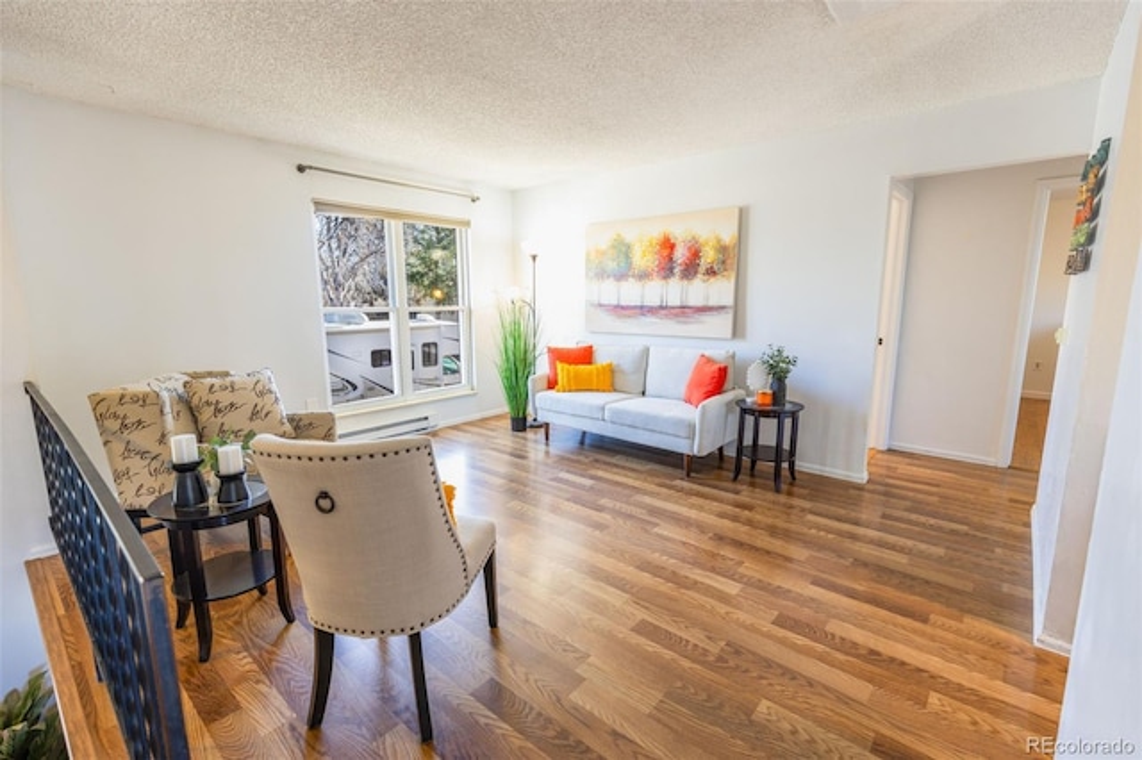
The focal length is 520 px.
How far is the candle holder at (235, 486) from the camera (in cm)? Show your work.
Opposite edges: (232, 474), (232, 505)
True size ≈ 11.7 cm
Size in pixels = 505 − 474 = 31 px
Depth = focal length × true size / size in pixels = 520 × 11.7 / 31 = 196.3 cm
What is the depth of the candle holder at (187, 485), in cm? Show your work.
Opposite edges: (189, 462), (189, 509)
True size ≈ 17.2 cm
Size in pixels = 509 − 462 = 47 px
Depth = focal length × true size / size in pixels = 520 × 17.2 / 47 = 190.3 cm
